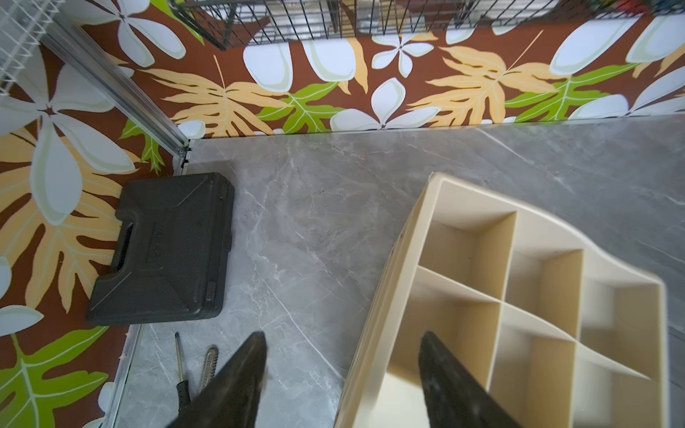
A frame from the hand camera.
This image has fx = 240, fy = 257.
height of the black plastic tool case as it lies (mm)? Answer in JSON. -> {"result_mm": 64}
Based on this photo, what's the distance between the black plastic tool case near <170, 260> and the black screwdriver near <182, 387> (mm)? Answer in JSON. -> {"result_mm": 178}
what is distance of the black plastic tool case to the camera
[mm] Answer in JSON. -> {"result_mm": 379}
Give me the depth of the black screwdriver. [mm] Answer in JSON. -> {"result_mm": 356}
